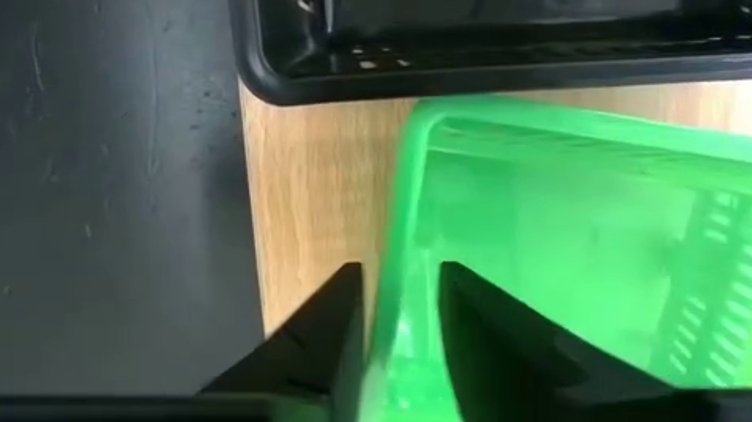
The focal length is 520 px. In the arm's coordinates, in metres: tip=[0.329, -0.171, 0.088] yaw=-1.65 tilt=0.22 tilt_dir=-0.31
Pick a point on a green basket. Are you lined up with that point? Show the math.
Green basket: at (620, 238)
Where the gripper would land: (391, 244)
Offset right in the picture ≈ 0.070 m
Offset up in the picture ≈ 0.001 m
Picture right, in the arm's axes = (cos(yaw), sin(yaw)) = (cos(-1.65), sin(-1.65)) = (-0.079, -0.997)
Picture up, in the arm's axes = (-sin(yaw), cos(yaw)) = (0.997, -0.079)
Move = offset right · picture right + offset up · picture up = 0.070 · (-0.079, -0.997) + 0.001 · (0.997, -0.079) = (-0.005, -0.070) m
New position = tip + move = (0.329, -0.171) + (-0.005, -0.070) = (0.324, -0.241) m
Distance to move = √((-0.005)² + (-0.070)²) = 0.070 m
Lined up (within 0.02 m)? 0.070 ≥ 0.02, so no
